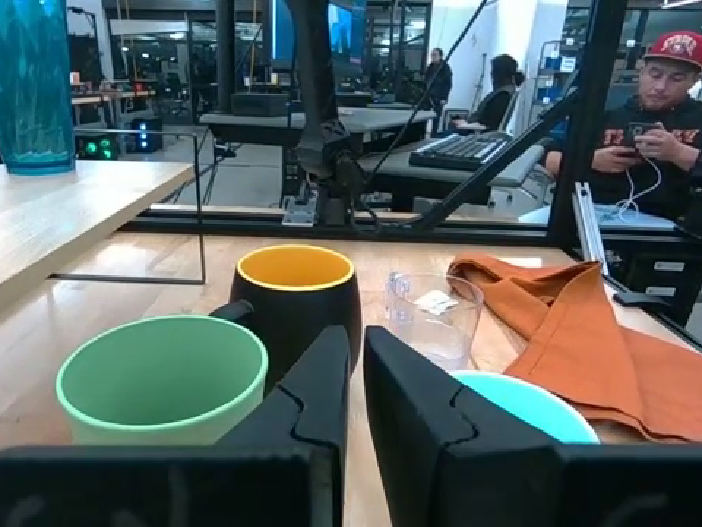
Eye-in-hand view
Seen from the camera, the spot at <582, 87> lies at a depth of 709 mm.
From the lens, the spot at <502, 390> is about 257 mm away.
Between the spot at <123, 284> and the spot at <478, 251>, the lens is nearest to the spot at <123, 284>.
Taking depth into account, the spot at <531, 239> and the spot at <87, 30> are 4656 mm apart.
From the lens, the spot at <87, 30> is about 4029 mm away.
